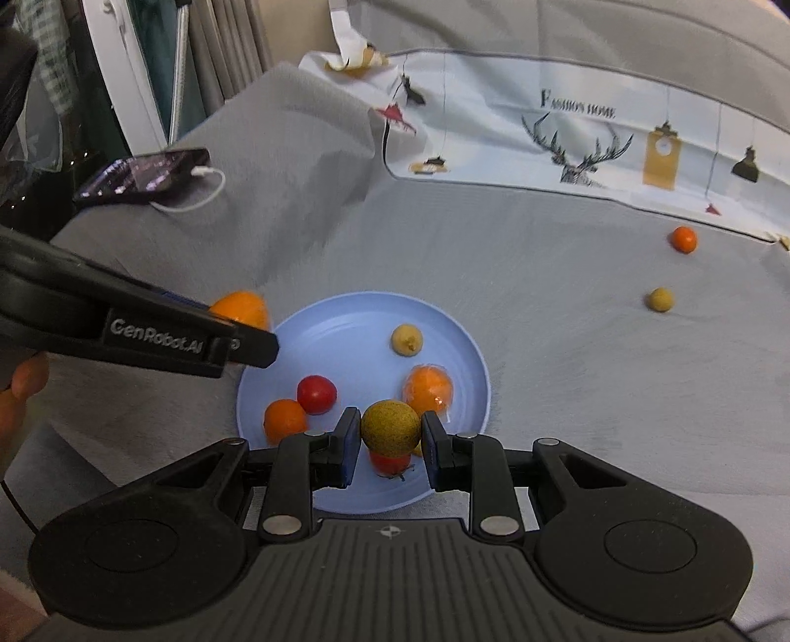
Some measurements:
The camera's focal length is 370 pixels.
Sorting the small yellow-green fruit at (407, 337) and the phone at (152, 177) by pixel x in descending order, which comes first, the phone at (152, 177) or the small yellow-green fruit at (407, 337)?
the small yellow-green fruit
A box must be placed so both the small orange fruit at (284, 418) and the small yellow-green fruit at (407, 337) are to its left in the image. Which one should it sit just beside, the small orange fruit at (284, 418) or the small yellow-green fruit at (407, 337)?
the small yellow-green fruit
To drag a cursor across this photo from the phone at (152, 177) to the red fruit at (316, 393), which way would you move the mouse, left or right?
right
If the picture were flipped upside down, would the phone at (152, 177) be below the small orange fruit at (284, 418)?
yes
